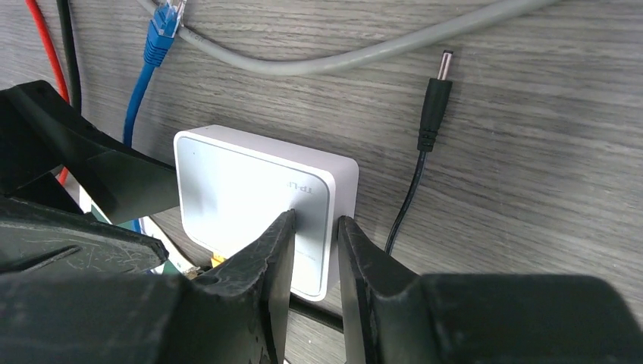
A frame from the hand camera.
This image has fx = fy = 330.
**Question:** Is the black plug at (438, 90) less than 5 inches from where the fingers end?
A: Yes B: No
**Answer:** A

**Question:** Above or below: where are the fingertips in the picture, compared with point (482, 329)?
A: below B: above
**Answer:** B

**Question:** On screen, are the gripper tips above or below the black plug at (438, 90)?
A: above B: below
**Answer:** B

